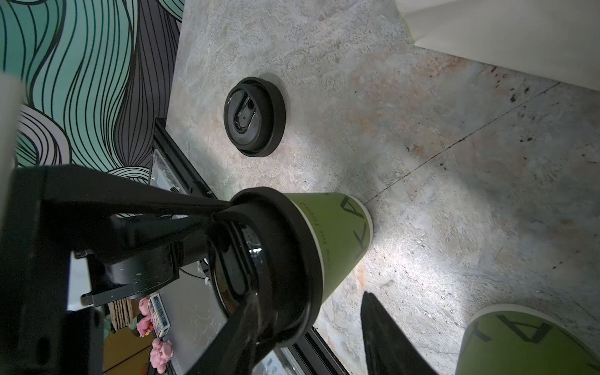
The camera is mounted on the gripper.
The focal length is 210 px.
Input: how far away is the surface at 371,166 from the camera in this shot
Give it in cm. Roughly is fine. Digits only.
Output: 19
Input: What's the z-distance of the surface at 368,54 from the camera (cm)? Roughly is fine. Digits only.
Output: 18
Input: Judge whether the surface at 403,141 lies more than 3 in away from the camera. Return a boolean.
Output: True
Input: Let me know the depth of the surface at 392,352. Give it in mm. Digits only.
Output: 67
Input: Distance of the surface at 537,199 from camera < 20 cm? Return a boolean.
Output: True
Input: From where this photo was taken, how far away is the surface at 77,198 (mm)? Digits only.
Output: 90
